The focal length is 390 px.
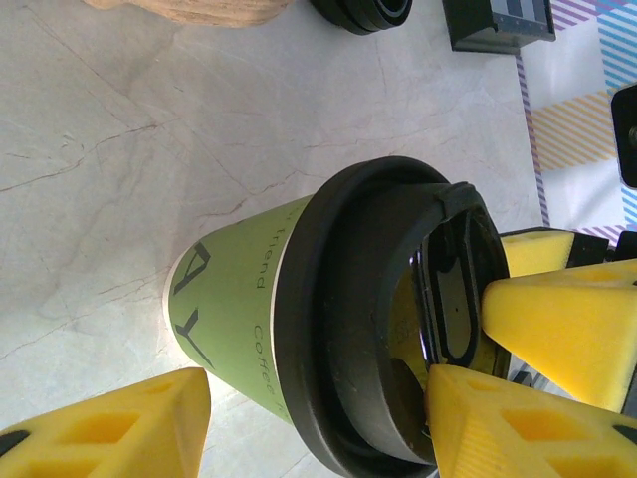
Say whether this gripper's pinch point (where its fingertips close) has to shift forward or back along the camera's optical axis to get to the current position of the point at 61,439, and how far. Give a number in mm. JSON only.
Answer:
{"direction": "back", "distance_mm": 30}

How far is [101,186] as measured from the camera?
156 millimetres

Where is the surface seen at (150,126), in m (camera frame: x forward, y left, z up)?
(0.171, 0.071, 0.050)

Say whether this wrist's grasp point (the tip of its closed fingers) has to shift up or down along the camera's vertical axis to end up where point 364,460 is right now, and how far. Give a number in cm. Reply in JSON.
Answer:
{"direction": "down", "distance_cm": 1.8}

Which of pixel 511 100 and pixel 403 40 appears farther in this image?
pixel 511 100

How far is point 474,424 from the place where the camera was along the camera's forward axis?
0.07 m

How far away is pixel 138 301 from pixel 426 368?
4.72 inches

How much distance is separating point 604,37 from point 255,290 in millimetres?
585

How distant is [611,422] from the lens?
0.06 m

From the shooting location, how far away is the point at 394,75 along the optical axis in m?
0.30

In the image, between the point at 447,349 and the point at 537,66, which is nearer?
the point at 447,349

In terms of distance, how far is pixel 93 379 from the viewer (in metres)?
0.15

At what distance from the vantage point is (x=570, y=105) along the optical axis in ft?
1.69

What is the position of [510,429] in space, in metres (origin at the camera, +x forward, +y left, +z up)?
(0.063, -0.032, -0.031)

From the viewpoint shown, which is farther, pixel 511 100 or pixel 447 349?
pixel 511 100

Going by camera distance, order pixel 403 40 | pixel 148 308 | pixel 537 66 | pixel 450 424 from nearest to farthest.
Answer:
pixel 450 424 → pixel 148 308 → pixel 403 40 → pixel 537 66

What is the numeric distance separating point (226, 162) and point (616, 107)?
0.17 metres

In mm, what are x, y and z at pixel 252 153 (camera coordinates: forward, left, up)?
(207, 32, 46)

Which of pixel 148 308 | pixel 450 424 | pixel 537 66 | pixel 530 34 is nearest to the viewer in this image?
pixel 450 424

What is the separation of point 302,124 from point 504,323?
16.3 centimetres

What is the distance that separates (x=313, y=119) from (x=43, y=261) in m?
0.16

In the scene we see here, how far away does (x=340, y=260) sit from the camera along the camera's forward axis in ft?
0.29

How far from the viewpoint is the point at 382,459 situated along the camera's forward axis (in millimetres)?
98

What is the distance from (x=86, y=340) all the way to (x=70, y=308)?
0.045ft

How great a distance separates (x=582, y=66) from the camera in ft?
1.62

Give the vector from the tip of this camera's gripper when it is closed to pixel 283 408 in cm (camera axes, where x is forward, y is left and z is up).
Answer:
(0.3, 0.8, -0.6)

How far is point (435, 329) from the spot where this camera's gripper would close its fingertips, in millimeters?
38
